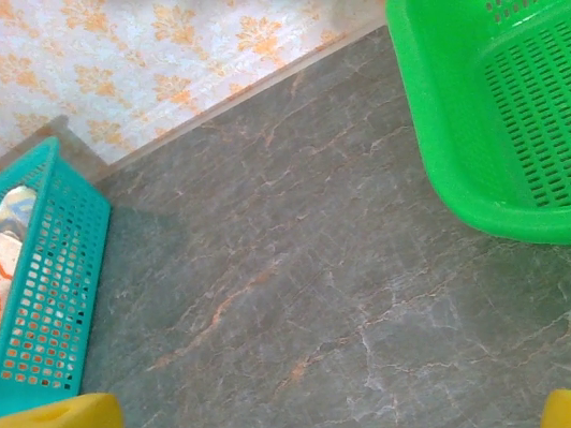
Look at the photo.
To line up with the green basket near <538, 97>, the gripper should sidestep right.
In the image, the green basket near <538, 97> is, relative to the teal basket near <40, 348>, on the right.
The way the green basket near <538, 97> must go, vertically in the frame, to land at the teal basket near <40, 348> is down.
